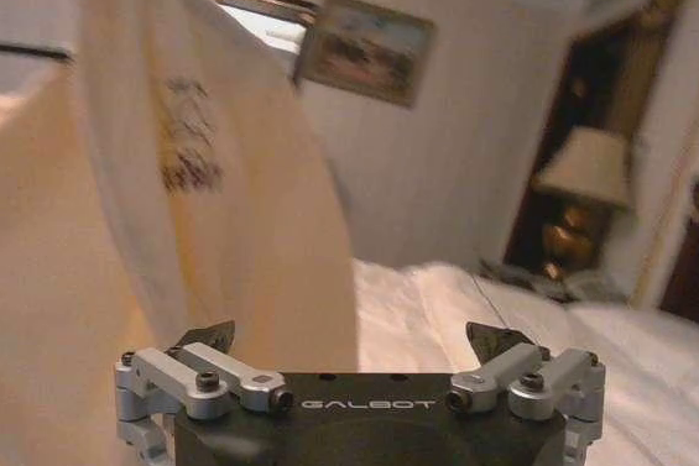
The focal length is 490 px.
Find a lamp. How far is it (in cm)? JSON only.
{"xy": [585, 173], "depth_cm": 218.0}
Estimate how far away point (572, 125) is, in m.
3.41
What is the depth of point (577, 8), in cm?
341.1
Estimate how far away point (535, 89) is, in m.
3.54
